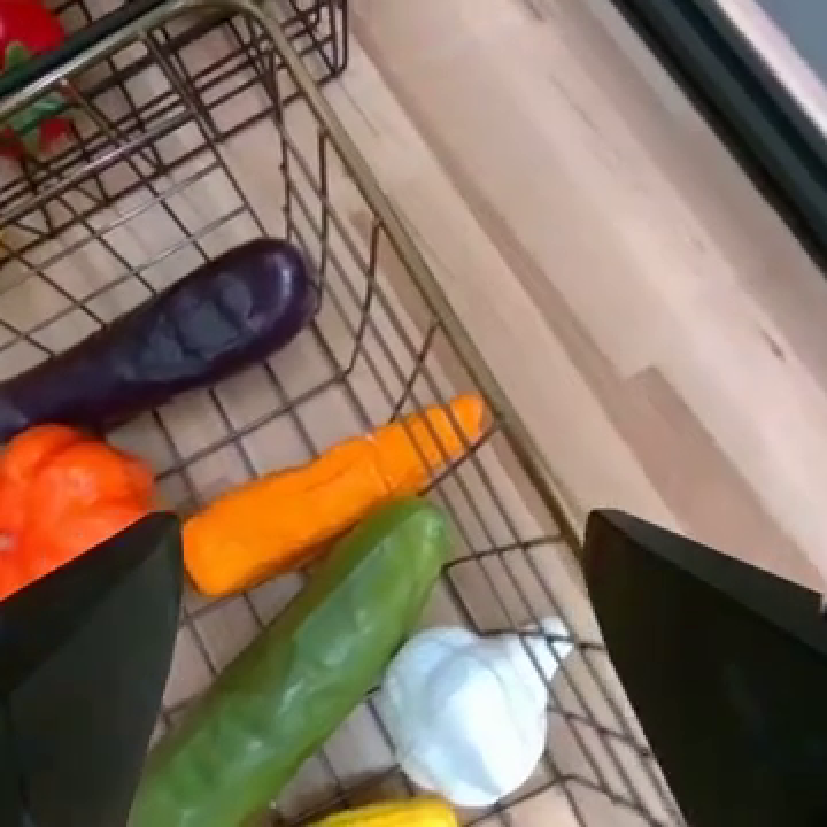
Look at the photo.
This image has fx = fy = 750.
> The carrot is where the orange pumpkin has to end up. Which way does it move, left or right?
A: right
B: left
A
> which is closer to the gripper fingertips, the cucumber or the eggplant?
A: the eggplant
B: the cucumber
B
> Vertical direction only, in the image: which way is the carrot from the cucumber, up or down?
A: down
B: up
B
